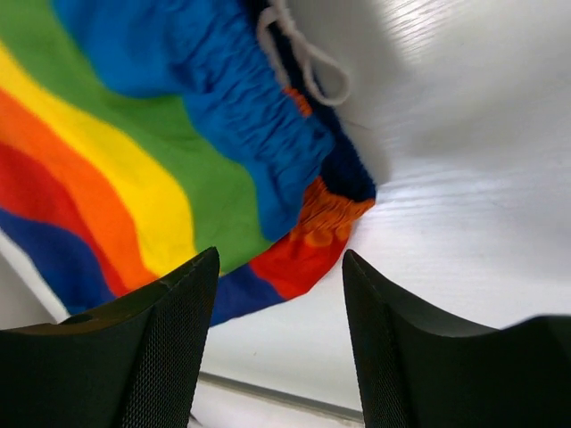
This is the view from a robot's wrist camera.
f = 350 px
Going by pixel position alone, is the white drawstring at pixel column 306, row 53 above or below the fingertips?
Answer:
In the photo, the white drawstring at pixel column 306, row 53 is above the fingertips.
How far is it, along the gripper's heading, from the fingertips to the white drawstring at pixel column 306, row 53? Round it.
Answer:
Around 8 cm forward.
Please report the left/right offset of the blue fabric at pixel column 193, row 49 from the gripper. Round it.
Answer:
It comes to 3 cm left.
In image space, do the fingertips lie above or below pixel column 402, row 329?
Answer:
The fingertips appear above pixel column 402, row 329 in the picture.
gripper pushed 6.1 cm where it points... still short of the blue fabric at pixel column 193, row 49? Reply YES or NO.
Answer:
NO
